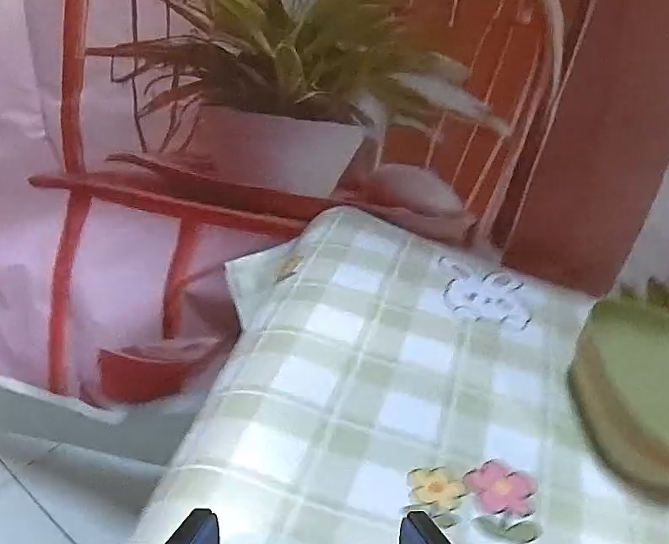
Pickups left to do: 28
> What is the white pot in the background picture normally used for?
Holding a plant
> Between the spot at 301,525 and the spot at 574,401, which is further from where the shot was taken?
the spot at 574,401
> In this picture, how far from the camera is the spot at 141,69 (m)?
0.491 m
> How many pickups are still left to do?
28 pickups
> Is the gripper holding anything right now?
No, the gripper isn't holding anything.
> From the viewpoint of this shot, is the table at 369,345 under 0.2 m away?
no
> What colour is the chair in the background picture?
Red
